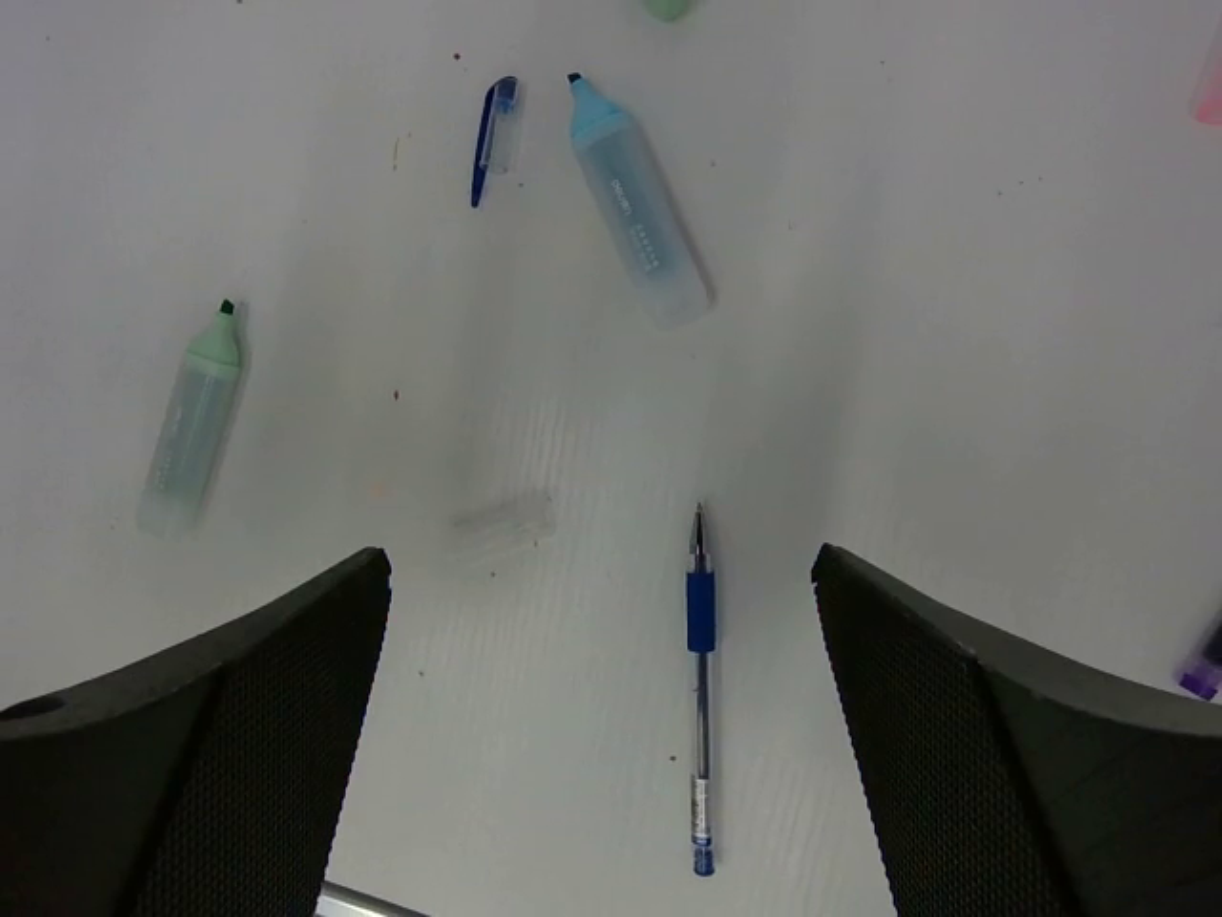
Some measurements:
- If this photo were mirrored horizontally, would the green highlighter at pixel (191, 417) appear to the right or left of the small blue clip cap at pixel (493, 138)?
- right
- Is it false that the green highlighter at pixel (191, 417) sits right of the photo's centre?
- yes
